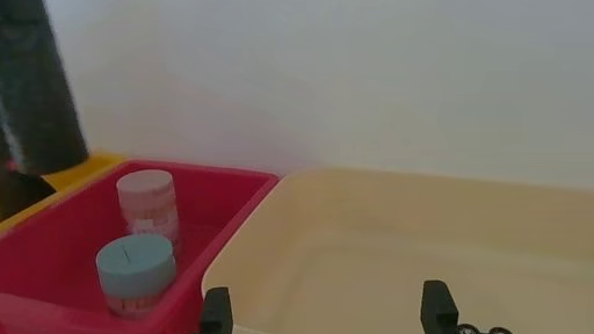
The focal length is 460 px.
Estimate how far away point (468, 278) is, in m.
0.420
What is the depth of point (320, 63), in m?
0.431
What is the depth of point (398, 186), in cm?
45.1
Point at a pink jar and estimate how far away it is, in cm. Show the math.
Location: (147, 189)
Edges: (122, 211), (175, 204)
Size in pixels = sqrt((175 - 122)^2 + (211 - 204)^2) = 53 px
True size: about 4.6 cm
Depth = focal length * true size / size in pixels = 460 * 4.6 / 53 = 39.9 cm
